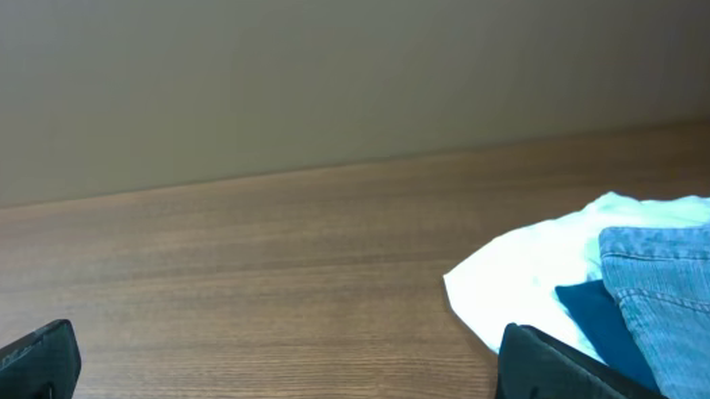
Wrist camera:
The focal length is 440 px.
I want to know the distance between the gripper fingertips and the stitched dark fabric at [587, 299]. I need it in inches. Return JSON.
Answer: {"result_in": 11.6}
